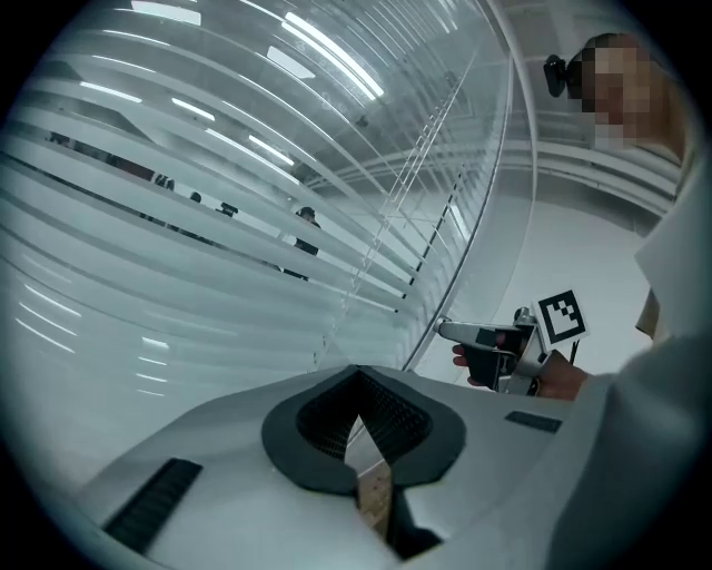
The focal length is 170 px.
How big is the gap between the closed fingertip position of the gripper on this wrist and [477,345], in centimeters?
15.9

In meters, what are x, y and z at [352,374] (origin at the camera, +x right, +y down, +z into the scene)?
(-0.003, 0.054, 0.094)

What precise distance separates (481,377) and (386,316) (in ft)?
0.56

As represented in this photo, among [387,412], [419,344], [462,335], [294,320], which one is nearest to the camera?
[387,412]

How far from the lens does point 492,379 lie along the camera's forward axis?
0.18 metres

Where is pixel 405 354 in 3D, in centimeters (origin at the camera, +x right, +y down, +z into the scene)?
(8.5, 12.0, 27.2)

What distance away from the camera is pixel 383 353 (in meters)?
0.25

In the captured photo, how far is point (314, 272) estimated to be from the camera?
0.442 feet

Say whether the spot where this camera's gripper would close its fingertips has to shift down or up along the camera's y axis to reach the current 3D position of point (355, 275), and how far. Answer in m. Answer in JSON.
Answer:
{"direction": "up", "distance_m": 0.063}

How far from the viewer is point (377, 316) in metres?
0.21

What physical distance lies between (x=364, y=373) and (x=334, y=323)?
0.08 m

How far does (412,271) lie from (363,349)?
126mm

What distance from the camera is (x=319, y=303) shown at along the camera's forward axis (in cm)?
15.2

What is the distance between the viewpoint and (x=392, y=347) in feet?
0.87

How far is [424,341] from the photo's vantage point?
27.0 cm

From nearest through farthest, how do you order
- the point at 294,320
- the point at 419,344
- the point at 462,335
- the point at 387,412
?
the point at 387,412
the point at 294,320
the point at 462,335
the point at 419,344

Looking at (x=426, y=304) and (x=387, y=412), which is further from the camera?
(x=426, y=304)

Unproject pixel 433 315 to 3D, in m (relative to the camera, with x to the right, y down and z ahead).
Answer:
(0.129, 0.051, 0.265)

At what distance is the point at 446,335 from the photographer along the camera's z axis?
0.696 feet

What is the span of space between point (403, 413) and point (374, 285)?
13.7 cm

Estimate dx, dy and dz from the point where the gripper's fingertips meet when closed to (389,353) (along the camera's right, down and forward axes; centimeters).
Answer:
(4.8, 6.0, 15.5)

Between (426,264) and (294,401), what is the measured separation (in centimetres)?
23.8

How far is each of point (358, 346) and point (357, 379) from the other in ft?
0.38

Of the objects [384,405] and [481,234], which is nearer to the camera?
[384,405]

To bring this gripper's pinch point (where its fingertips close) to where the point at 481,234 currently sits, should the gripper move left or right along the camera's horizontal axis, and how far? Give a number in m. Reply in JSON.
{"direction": "right", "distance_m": 0.234}

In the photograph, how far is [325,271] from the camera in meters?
0.14

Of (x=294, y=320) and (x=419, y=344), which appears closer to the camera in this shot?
(x=294, y=320)
